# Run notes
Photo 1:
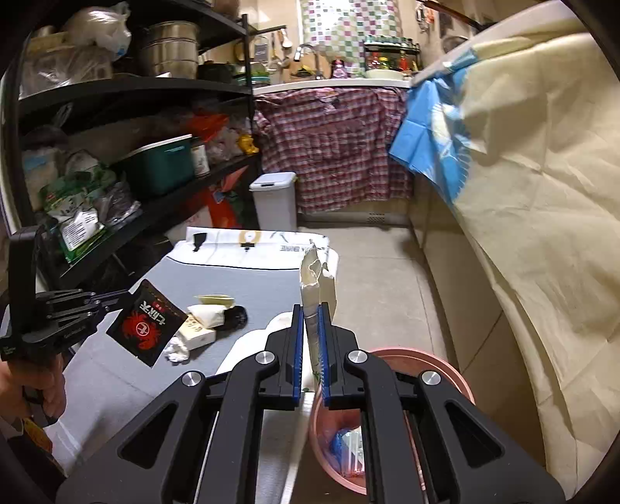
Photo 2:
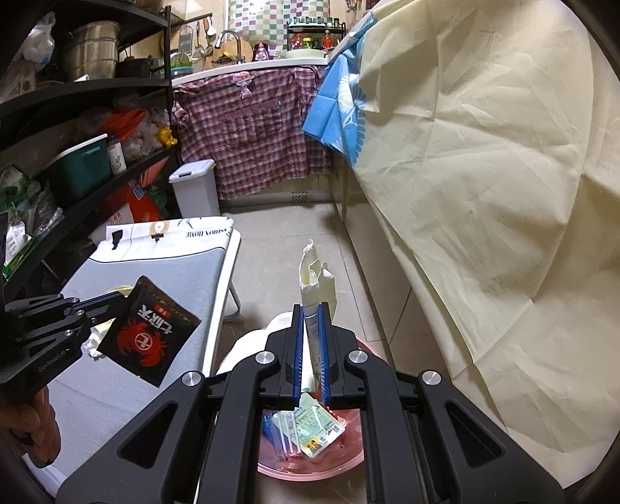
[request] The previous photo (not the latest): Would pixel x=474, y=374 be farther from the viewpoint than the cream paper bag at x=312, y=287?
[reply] yes
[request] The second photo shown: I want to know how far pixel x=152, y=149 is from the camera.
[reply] 905 mm
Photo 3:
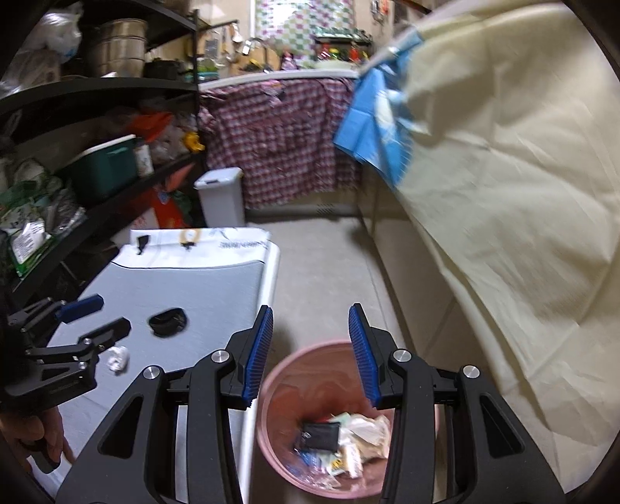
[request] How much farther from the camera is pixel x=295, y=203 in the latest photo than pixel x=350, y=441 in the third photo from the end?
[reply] 937 mm
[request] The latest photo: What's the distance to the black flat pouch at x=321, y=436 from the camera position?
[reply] 373 mm
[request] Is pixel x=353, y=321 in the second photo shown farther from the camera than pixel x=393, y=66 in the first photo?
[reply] no
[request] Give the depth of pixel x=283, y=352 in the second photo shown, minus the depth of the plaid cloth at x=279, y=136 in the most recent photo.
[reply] -982 mm
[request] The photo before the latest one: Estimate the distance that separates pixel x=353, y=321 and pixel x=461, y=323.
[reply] 564 mm
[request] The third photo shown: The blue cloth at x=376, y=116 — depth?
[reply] 566 mm
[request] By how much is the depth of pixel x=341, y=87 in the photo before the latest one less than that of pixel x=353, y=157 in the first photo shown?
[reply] 574 mm
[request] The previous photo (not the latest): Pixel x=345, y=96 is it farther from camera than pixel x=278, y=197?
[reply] no
